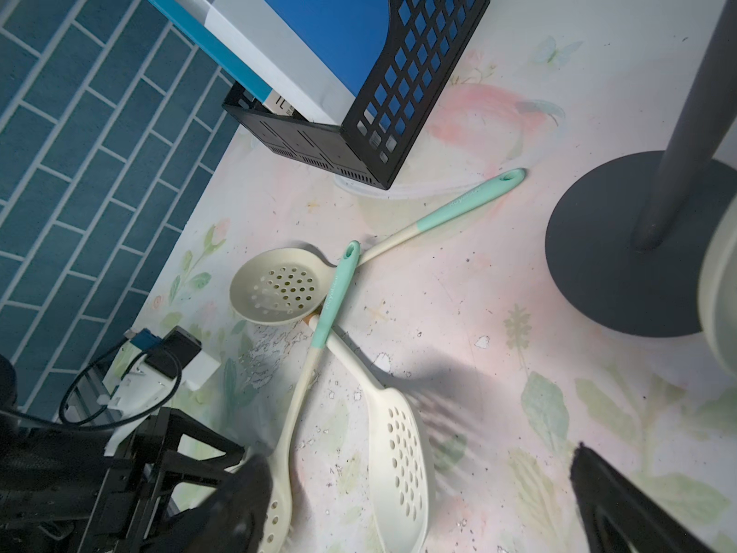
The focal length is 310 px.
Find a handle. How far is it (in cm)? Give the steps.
Position in the image: (496, 187)
Opposite edges: (363, 253), (526, 172)
Apparent size = √((526 − 363)² + (253 − 172)²) = 182 px
Actual size ≈ 18.0 cm
Depth = focal length × actual size ÷ apparent size = 310 × 18.0 ÷ 182 = 30.7 cm
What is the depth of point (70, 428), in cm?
21.1
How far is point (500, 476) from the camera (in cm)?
23.2
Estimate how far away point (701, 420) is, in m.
0.19
